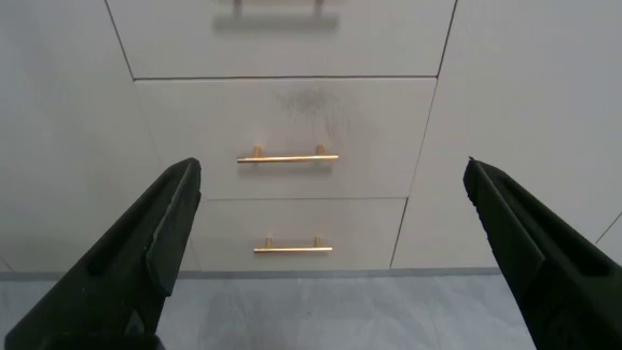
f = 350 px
which farther pixel (120, 148) vs pixel (427, 330): Pixel (427, 330).
the drawer fronts near (288, 136) z distance from camera: 20.7 inches.
pixel (77, 231) z-depth: 26.8 inches.
depth reading for pixel (450, 225): 26.9 inches.
closer to viewer pixel (304, 136) vs pixel (91, 220): Pixel (304, 136).
pixel (251, 260) distance to camera: 29.4 inches.
